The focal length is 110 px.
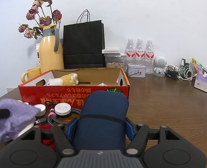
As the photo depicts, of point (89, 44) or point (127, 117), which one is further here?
point (89, 44)

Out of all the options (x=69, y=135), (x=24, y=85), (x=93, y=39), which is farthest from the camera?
(x=93, y=39)

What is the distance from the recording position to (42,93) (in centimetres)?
26.2

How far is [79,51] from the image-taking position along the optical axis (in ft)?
2.051

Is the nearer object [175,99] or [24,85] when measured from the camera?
[24,85]

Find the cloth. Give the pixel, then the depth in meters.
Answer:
(12, 117), 0.150 meters

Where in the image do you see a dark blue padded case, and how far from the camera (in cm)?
[104,109], 12.8 cm

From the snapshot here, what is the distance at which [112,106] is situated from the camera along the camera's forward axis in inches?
5.26

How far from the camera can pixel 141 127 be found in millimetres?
88

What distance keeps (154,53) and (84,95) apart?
2.013ft

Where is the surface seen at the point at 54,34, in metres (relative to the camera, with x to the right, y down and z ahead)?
(-0.261, -0.270, 0.503)

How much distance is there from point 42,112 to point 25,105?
59 millimetres

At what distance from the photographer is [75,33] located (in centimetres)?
59.9

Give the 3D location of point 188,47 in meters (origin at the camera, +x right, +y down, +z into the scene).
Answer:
(0.623, -0.289, 0.593)

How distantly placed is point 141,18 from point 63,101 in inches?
27.10

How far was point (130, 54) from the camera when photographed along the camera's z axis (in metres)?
0.642

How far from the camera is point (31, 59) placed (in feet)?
2.623

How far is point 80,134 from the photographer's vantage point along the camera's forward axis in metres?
0.102

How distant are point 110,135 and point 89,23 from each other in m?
0.624
